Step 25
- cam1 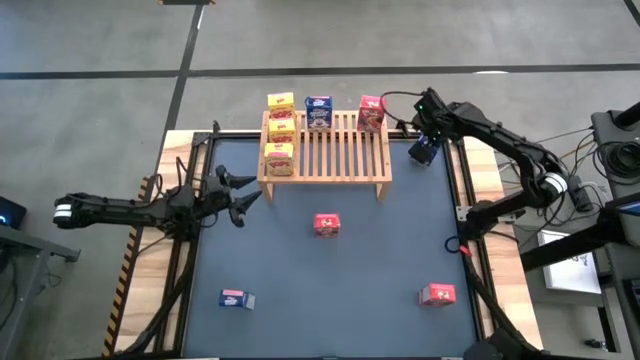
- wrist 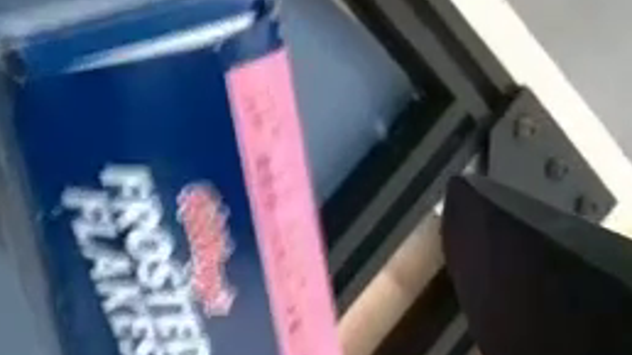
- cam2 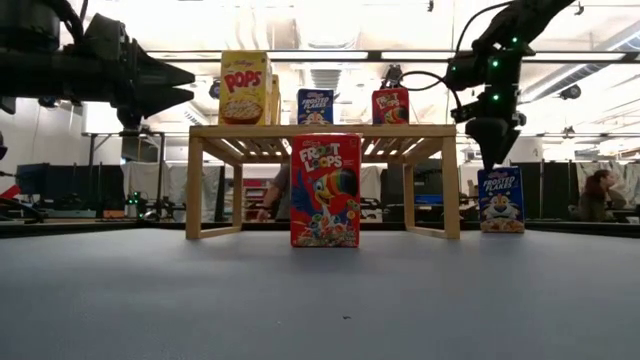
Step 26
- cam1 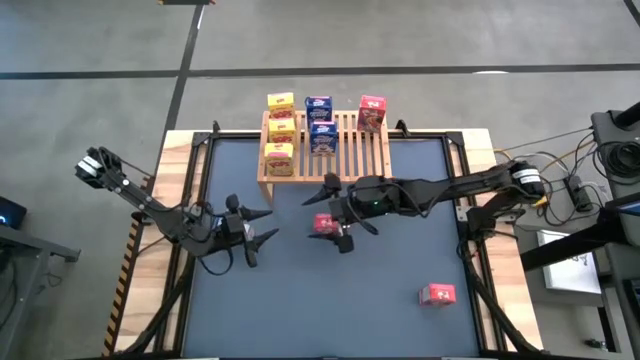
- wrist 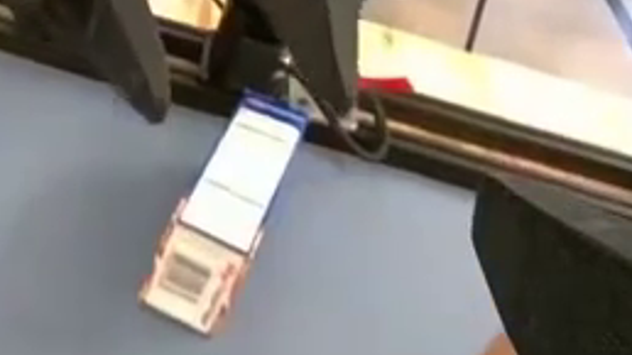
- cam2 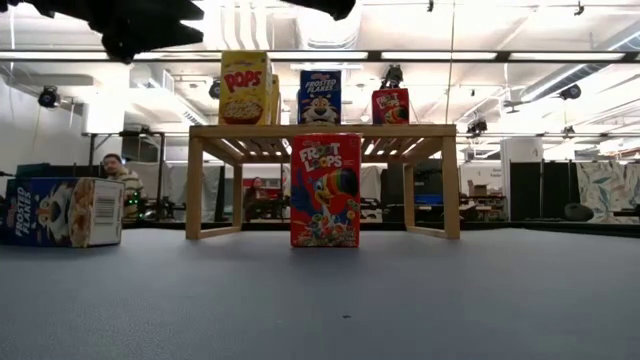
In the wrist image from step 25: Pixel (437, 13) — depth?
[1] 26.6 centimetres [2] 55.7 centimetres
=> 1
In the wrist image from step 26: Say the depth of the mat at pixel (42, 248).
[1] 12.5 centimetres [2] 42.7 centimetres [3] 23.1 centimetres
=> 2
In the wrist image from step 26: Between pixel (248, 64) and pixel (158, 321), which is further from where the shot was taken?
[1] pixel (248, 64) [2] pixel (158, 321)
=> 1
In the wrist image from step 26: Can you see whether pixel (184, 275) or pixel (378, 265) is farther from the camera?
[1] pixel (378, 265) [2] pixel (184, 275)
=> 1
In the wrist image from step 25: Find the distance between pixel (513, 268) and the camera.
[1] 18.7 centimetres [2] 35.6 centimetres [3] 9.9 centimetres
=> 3
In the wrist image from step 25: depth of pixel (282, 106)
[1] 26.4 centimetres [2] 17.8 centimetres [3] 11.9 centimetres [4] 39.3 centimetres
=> 3
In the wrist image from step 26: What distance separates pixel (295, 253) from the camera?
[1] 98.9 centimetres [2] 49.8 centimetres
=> 2
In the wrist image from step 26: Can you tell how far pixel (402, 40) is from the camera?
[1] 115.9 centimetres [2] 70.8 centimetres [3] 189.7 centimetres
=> 2
